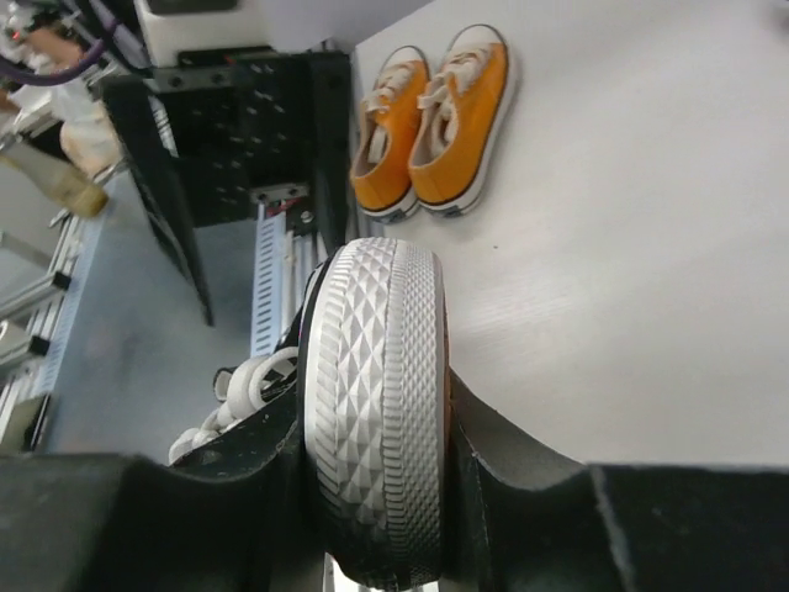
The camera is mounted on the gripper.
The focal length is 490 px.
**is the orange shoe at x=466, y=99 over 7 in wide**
Nope

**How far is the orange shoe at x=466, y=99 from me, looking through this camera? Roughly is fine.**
18 in from the camera.

